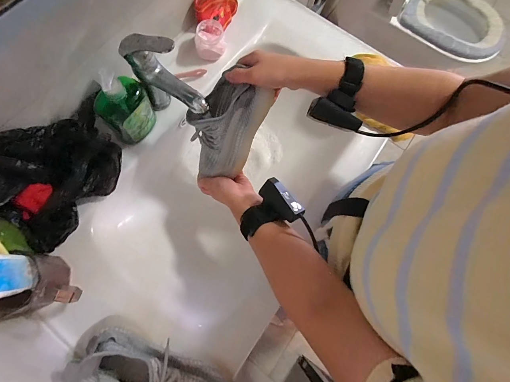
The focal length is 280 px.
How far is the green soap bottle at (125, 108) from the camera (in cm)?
45.9
